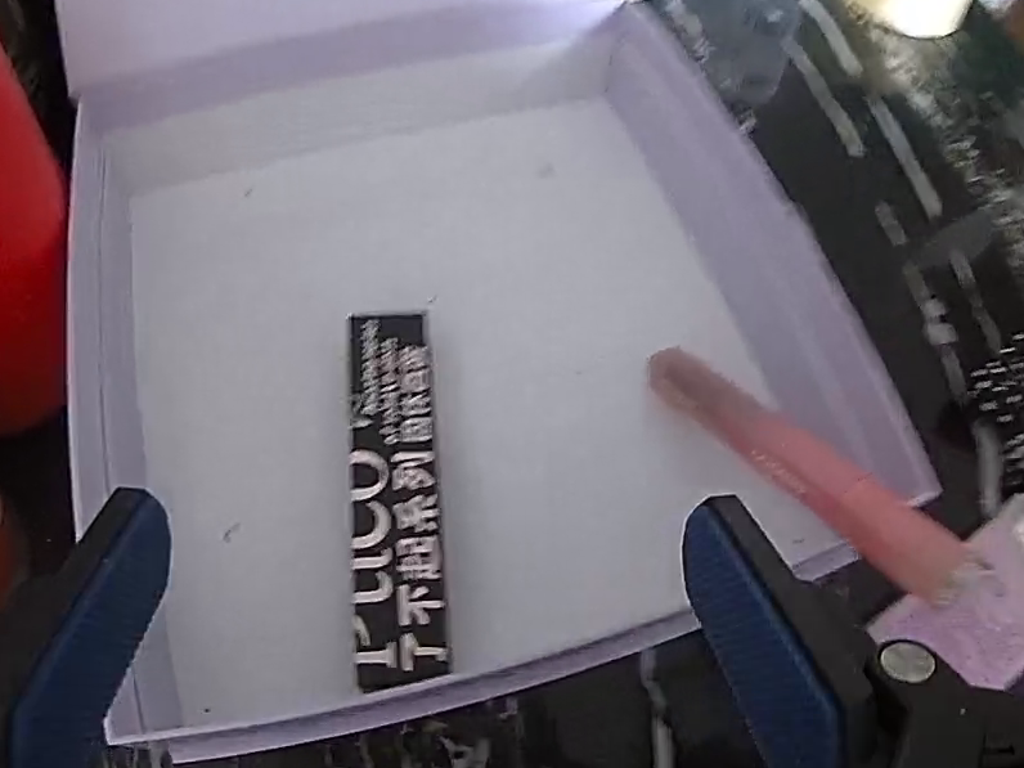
### To look directly at the open lilac box near column 784, row 241, should a person sharing the camera's viewpoint turn right or left?
Right.

### Suppose the picture is shown in a mirror. Does the open lilac box near column 784, row 241 then appear on the right?
No.

